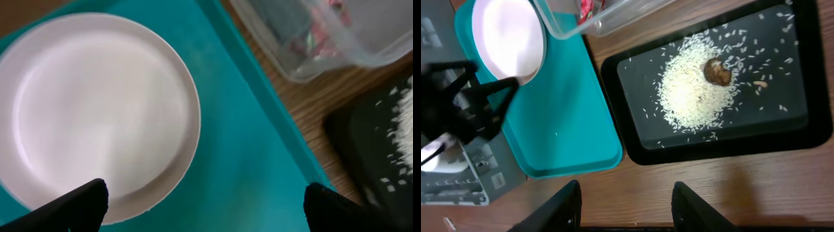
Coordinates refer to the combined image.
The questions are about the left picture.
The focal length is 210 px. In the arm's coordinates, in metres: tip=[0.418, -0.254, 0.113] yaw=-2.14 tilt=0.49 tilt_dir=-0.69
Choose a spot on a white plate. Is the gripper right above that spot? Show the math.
White plate: at (96, 110)
Where the gripper would land: (198, 153)
Offset right in the image ≈ -0.097 m
Offset up in the image ≈ 0.041 m
Image right, in the arm's axes = (cos(yaw), sin(yaw)) = (cos(-2.14), sin(-2.14)) = (-0.539, -0.842)
Image up, in the arm's axes = (-sin(yaw), cos(yaw)) = (0.842, -0.539)
Move = offset right × image right + offset up × image up = -0.097 × (-0.539, -0.842) + 0.041 × (0.842, -0.539) = (0.087, 0.060) m
Target = tip + move = (0.418, -0.254) + (0.087, 0.060) = (0.505, -0.194) m
Length of the move = √(0.087² + 0.060²) = 0.106 m
Lined up (within 0.02 m)? 0.106 ≥ 0.02, so no
